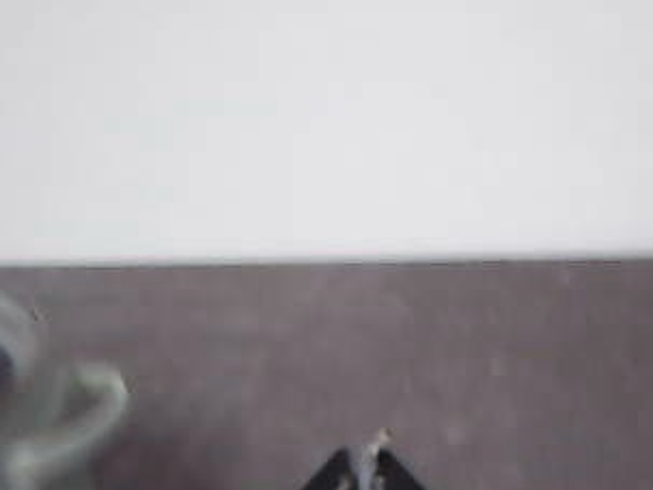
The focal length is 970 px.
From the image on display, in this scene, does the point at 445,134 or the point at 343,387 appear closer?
the point at 343,387

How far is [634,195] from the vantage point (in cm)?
76.2

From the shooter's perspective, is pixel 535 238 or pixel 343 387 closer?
pixel 343 387

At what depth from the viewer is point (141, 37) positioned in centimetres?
81.3

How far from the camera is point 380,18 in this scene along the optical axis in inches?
29.93

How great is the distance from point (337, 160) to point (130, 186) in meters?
0.193

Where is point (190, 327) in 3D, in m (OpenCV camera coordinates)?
(-0.104, 0.063, 0.746)

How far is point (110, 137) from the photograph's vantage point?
0.857 metres

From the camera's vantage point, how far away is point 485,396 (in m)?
0.599

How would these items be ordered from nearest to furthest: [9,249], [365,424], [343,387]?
[365,424] → [343,387] → [9,249]

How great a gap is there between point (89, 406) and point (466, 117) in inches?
17.35

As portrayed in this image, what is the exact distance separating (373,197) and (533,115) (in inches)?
5.88

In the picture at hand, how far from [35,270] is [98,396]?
1.662ft

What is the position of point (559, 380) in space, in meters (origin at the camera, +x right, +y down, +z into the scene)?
(0.146, 0.086, 0.603)

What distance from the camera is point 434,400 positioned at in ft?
1.975

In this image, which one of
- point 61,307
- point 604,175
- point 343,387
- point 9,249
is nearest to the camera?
point 343,387

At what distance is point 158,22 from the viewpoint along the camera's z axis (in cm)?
80.5

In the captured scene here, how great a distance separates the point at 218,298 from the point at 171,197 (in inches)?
4.97

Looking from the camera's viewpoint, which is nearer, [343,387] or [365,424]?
[365,424]

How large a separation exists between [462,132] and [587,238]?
0.440 feet

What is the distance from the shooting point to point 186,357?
0.700m

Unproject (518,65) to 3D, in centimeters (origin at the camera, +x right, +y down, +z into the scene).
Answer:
(14.8, -13.7, 74.8)

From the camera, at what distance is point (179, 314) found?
0.770 m
